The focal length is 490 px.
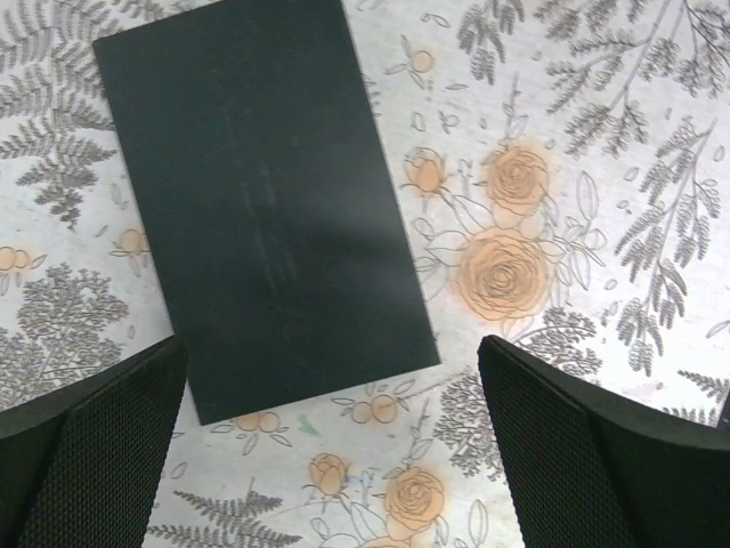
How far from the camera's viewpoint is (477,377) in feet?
0.71

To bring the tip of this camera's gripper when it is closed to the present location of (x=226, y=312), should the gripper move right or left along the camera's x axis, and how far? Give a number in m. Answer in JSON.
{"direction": "left", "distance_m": 0.045}

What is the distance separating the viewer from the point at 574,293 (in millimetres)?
216

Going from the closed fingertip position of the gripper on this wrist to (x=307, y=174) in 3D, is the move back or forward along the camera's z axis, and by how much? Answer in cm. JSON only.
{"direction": "forward", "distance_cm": 3.9}

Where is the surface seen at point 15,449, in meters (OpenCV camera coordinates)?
(-0.050, 0.025, 0.067)

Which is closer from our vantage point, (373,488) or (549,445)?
(549,445)

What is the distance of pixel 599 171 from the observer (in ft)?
0.70

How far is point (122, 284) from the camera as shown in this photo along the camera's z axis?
0.706 ft

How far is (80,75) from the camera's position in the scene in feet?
0.69

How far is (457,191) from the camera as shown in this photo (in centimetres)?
21.4

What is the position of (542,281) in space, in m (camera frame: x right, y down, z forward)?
(0.076, 0.003, 0.215)

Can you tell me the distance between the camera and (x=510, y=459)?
0.12 m

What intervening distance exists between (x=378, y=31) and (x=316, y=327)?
0.13m

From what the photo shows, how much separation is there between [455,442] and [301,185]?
0.13 m

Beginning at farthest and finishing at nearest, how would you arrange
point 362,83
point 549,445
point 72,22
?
point 72,22 → point 362,83 → point 549,445

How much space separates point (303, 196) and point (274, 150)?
0.02m

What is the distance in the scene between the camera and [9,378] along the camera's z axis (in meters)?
0.22

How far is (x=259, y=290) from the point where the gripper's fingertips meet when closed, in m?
0.05

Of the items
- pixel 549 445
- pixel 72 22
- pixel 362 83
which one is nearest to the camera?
pixel 549 445

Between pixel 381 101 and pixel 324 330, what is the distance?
4.00 inches

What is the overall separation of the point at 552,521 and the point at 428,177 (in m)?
0.15

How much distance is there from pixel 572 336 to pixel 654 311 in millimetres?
37

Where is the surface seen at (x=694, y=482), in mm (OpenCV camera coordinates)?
(40, 26, 61)

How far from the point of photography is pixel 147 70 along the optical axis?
0.614 ft

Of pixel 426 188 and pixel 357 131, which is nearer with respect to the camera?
pixel 357 131

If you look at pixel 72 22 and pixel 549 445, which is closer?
pixel 549 445

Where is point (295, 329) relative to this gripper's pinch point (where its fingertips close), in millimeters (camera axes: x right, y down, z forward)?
(-18, 1, 42)
